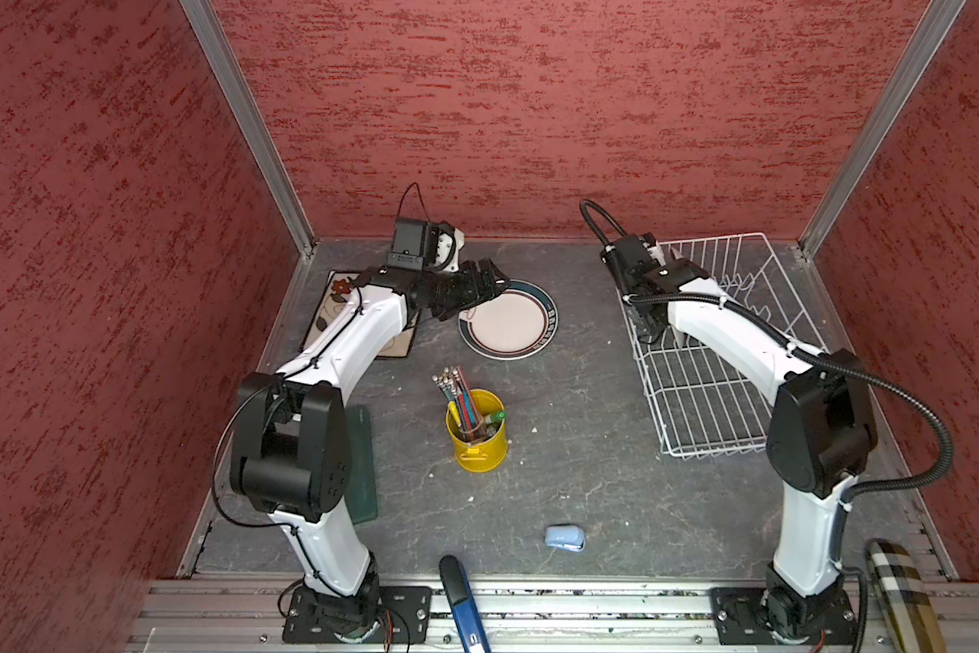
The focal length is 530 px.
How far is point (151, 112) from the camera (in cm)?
77.5
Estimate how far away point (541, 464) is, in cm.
90.3
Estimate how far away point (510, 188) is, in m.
1.170
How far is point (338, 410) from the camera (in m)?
0.489
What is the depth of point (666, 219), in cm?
123.5
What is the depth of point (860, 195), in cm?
111.8
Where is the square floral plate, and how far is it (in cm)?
(401, 344), 102.5 cm
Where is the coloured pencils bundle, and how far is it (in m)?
(456, 389), 0.804 m
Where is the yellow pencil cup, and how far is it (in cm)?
(479, 443), 80.3 cm
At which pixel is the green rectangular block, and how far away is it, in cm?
(360, 506), 83.9 cm
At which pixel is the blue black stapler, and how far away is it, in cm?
(450, 566), 74.6 cm
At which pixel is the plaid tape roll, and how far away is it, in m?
(910, 611), 0.731 m
